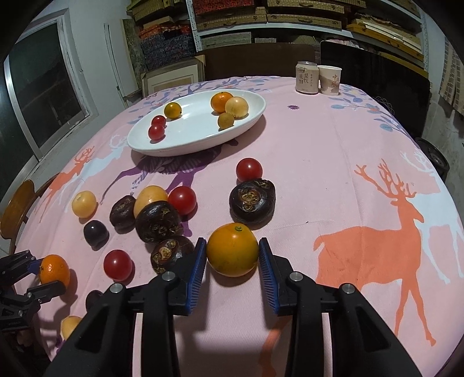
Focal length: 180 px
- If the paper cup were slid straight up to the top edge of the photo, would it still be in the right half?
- Yes.
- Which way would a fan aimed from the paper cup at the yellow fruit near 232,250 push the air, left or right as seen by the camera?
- Left.
